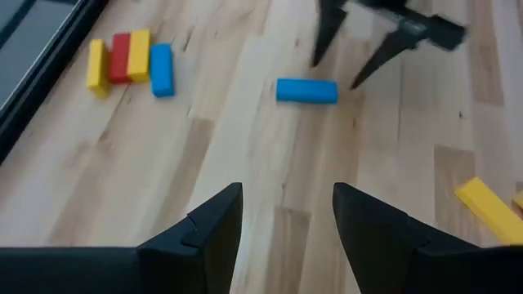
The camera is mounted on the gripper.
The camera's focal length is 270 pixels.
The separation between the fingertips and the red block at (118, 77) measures 32 centimeters.
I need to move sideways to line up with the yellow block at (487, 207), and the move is 22 centimeters right.
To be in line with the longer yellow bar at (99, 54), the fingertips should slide 22 centimeters left.
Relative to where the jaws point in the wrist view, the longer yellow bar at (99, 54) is 6 centimeters up.
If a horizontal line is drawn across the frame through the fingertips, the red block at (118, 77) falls above it.
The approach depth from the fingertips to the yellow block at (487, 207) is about 14 centimeters.
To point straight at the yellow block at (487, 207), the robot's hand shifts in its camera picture down.
